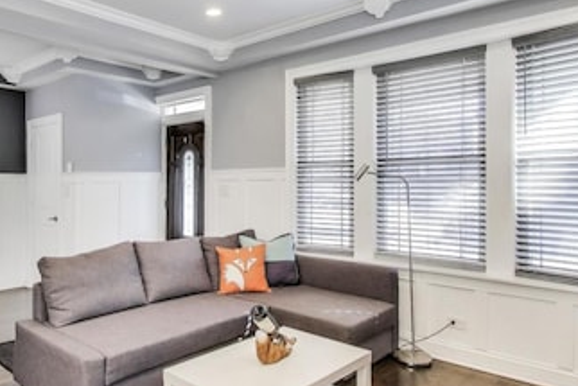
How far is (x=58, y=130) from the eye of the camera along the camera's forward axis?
5.23m

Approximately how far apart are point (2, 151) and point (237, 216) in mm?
3216

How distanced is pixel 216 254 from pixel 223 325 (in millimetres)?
969

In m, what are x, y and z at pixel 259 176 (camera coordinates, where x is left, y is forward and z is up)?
(0.34, 4.77, 0.16)

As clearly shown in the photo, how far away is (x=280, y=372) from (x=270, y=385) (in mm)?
152

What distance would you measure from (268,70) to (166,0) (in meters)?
1.43

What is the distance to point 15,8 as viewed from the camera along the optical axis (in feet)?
9.85

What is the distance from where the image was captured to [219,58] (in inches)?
183

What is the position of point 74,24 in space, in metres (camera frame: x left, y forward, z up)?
(1.63, 3.38, 1.27)

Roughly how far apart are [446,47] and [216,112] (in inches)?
94.1

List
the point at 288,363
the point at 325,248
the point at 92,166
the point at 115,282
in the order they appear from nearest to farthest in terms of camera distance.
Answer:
the point at 288,363
the point at 115,282
the point at 325,248
the point at 92,166

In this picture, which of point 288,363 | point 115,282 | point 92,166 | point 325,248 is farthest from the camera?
point 92,166

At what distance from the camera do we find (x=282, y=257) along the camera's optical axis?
416 centimetres

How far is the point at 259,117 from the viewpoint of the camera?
4.81 meters

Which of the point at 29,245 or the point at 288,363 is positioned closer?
the point at 288,363

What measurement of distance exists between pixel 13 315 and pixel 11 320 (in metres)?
0.19

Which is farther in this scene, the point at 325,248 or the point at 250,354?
the point at 325,248

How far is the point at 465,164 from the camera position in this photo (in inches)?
148

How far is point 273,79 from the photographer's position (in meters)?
4.71

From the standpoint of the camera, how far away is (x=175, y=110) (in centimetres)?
570

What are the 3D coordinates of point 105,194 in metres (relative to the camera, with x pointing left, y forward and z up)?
(2.24, 5.37, -0.02)

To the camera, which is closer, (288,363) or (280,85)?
(288,363)

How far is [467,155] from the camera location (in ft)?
12.3
